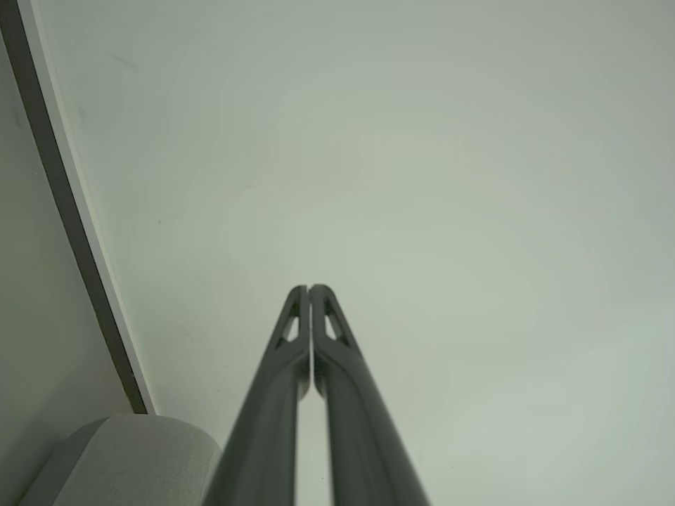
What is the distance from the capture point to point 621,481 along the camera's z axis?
40.79 inches

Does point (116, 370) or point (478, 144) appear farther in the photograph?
point (116, 370)

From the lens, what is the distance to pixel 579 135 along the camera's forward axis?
0.531 meters

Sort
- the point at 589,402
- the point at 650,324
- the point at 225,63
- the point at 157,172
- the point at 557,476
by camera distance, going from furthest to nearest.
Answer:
the point at 557,476 > the point at 589,402 > the point at 650,324 > the point at 157,172 > the point at 225,63

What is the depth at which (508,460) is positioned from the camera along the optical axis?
3.329 feet

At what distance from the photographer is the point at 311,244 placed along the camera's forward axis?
639mm

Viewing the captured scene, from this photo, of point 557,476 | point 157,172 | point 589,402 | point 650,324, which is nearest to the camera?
point 157,172

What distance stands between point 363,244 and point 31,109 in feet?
1.930

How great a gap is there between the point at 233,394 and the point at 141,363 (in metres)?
0.246

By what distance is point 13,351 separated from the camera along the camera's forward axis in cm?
47.2

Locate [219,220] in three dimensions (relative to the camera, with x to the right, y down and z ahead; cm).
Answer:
(-21.5, -5.9, 60.8)

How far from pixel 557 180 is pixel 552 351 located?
0.394m

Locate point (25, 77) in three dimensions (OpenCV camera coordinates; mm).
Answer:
(-469, -266, 447)

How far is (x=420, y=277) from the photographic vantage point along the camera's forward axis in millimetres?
679

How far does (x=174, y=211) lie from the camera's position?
0.596 meters

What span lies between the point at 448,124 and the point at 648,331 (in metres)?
0.607

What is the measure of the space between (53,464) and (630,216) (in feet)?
3.371

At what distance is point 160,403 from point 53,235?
0.590m

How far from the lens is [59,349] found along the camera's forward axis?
572mm

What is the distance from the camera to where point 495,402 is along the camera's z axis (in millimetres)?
872

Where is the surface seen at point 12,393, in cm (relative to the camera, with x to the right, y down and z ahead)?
(-50.6, 22.3, 47.3)

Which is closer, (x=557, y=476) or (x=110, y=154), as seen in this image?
(x=110, y=154)
